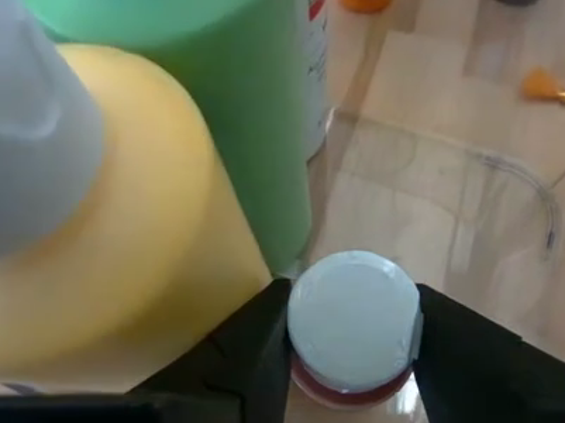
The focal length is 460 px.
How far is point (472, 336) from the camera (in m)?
0.076
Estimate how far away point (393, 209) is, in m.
0.209
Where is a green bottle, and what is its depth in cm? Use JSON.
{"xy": [199, 14], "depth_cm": 7.1}
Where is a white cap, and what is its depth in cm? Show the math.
Position in the image: (355, 322)
Edge pixels: (355, 251), (355, 392)
Apparent size = 392 - 251 = 141 px
Physical size ~ 2.7 cm
Depth = focal length * physical size / apparent size = 460 * 2.7 / 141 = 8.8 cm
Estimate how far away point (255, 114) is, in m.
0.095
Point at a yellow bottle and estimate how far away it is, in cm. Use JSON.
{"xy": [68, 286], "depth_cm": 5.1}
